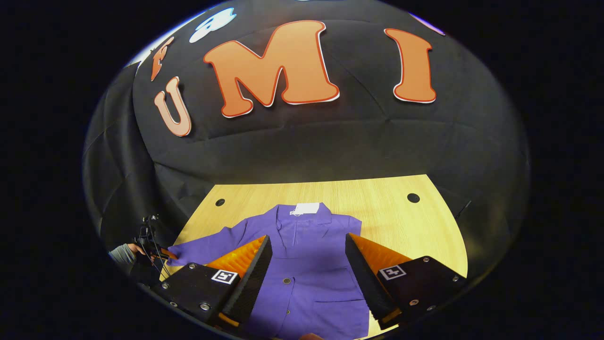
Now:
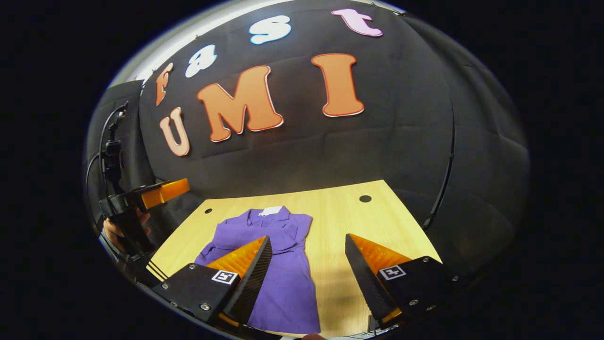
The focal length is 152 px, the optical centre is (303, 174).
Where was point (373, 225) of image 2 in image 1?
[424, 233]
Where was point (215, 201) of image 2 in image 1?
[228, 188]
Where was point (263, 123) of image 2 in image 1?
[308, 95]
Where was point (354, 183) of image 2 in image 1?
[398, 176]
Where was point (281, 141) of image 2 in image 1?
[328, 121]
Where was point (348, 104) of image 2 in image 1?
[421, 90]
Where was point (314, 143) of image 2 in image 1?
[372, 128]
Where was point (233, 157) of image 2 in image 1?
[256, 138]
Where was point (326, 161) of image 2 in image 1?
[378, 151]
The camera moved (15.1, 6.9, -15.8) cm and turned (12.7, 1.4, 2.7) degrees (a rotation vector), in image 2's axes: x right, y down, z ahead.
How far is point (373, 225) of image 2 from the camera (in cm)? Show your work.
In image 1: (424, 233)
Lens distortion: too large to triangulate
Depth: about 44.3 cm
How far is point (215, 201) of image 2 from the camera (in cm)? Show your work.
In image 1: (228, 188)
Lens distortion: too large to triangulate
Depth: about 84.9 cm
